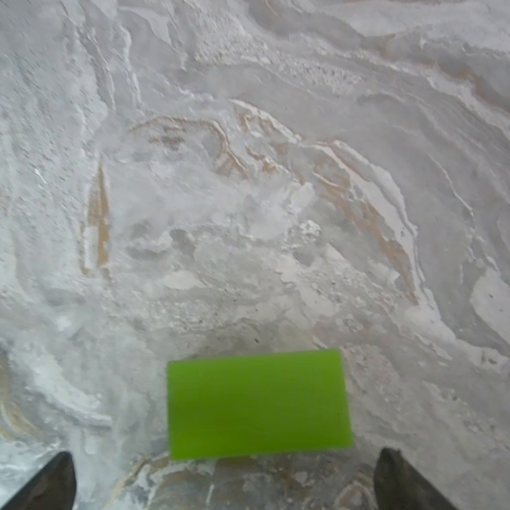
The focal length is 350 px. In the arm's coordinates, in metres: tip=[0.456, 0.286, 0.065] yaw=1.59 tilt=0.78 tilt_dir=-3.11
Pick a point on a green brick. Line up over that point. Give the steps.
Green brick: at (259, 402)
Where the gripper would land: (230, 460)
Error right in the image ≈ 0.009 m
Error up in the image ≈ 0.016 m
Image right, in the arm's axes = (cos(yaw), sin(yaw)) = (cos(1.59), sin(1.59)) = (-0.019, 1.000)
Image up, in the arm's axes = (-sin(yaw), cos(yaw)) = (-1.000, -0.019)
Move = error right × image right + error up × image up = 0.009 × (-0.019, 1.000) + 0.016 × (-1.000, -0.019) = (-0.016, 0.009) m
New position = tip + move = (0.456, 0.286) + (-0.016, 0.009) = (0.440, 0.295) m
Distance to move = √((-0.016)² + 0.009²) = 0.018 m
Lined up before moving (within 0.02 m)? 0.018 < 0.02, so yes
